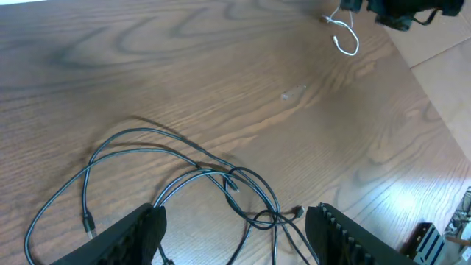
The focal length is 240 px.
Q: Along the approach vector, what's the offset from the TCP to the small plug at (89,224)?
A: Around 153 mm
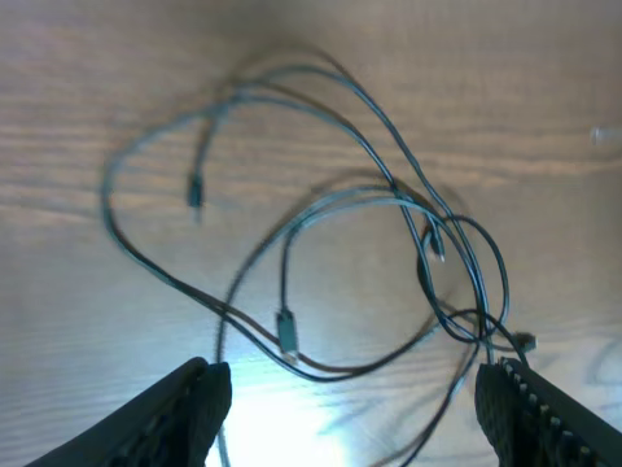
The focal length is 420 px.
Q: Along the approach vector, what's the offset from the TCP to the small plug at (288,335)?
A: Around 204 mm
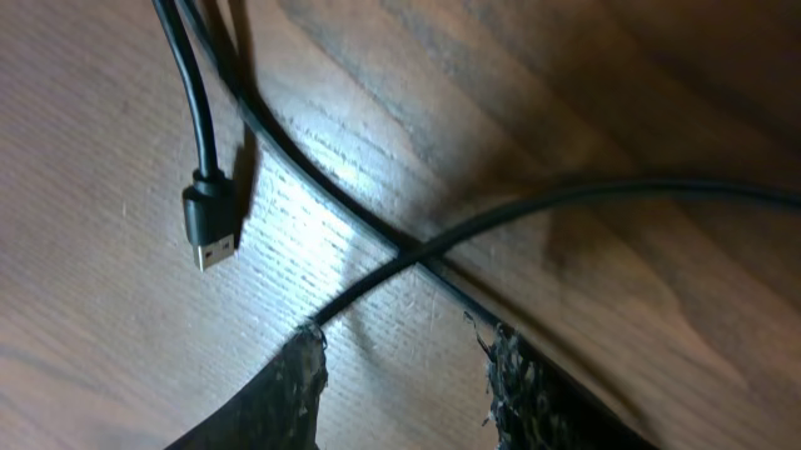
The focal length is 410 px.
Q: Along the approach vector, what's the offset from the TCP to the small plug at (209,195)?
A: Around 41 mm
